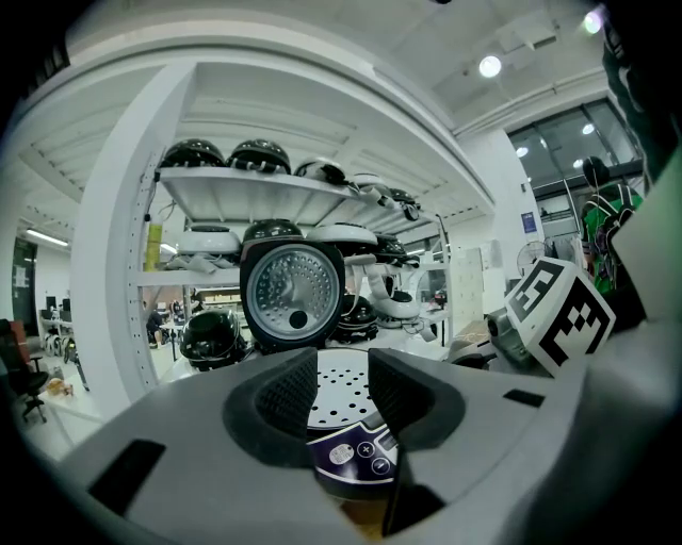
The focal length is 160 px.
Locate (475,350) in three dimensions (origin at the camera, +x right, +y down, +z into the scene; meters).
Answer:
(0.143, 0.088, 0.134)

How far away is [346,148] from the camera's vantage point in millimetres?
1531

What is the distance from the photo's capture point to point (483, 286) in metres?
3.03

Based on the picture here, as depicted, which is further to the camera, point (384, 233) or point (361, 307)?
point (384, 233)

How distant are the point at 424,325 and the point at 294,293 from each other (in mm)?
977

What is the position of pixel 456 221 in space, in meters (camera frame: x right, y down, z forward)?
(3.059, -1.295, 3.747)

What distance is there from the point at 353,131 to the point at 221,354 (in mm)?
2089

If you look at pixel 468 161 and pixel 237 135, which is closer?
pixel 237 135

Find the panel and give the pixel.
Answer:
[361, 452]

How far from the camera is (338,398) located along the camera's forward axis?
0.25 metres

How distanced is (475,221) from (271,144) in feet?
15.36

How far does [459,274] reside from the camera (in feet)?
11.53

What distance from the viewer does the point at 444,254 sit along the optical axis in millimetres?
1299

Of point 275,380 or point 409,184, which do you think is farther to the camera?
point 409,184

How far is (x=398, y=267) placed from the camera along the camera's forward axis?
2.948ft

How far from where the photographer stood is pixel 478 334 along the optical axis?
7.223 ft

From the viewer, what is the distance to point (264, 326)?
32.8 cm

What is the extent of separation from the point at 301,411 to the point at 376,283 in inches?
28.85
